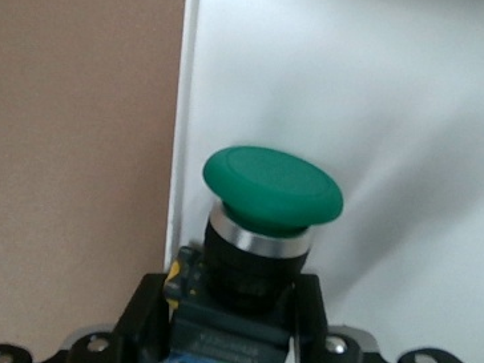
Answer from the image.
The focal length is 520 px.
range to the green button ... 5.3 inches
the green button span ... 1.5 inches
